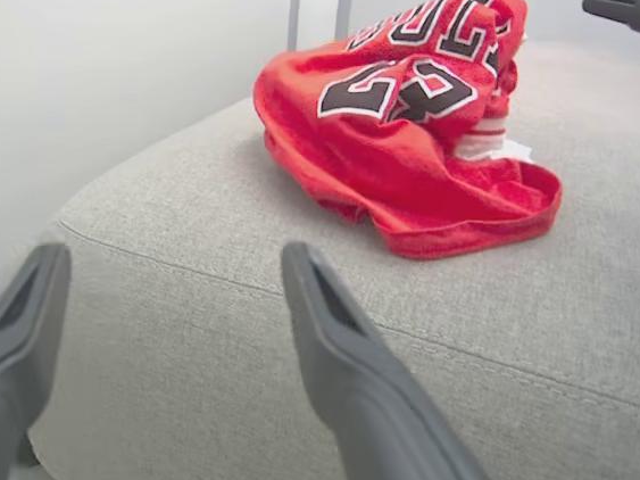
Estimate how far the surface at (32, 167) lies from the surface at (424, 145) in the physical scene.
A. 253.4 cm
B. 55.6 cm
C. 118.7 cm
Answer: B.
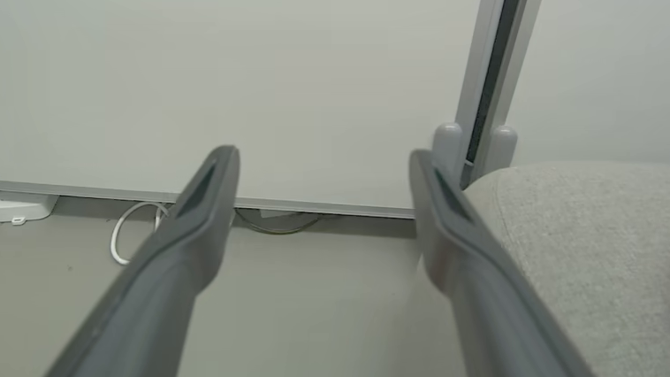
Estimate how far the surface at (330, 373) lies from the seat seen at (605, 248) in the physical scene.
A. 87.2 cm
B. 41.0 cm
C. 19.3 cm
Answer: B.
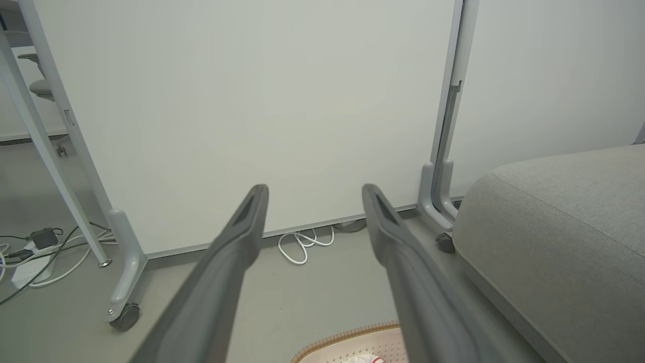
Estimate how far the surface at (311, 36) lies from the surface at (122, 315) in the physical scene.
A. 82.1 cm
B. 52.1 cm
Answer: A.
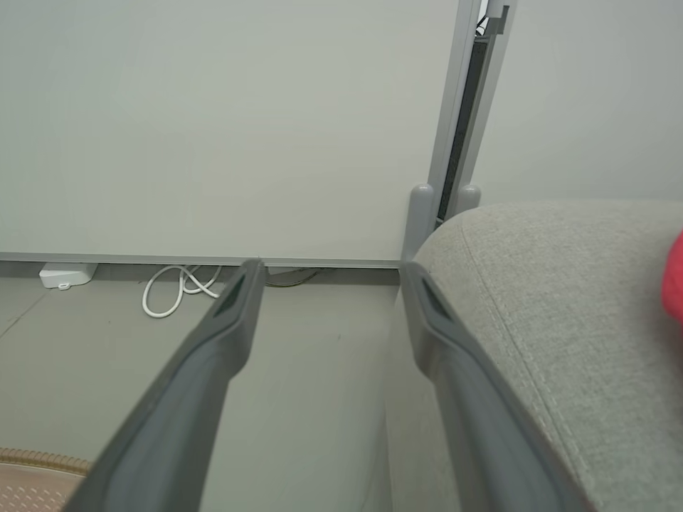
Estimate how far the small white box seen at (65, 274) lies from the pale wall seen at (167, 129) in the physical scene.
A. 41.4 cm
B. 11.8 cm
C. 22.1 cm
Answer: A.
